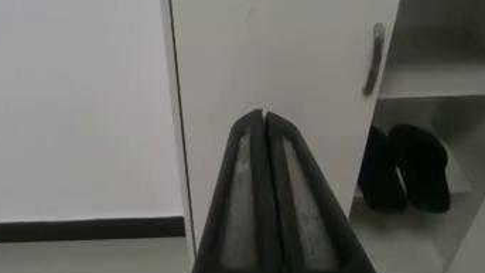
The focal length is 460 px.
(1) how wide the black slipper at x=420, y=154 is? Answer in inches. Format: JSON
Solution: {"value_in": 3.9}
(2) Which is further into the scene, the door handle at x=379, y=26 or the black slipper at x=420, y=154? Format: JSON
Solution: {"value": "black slipper"}
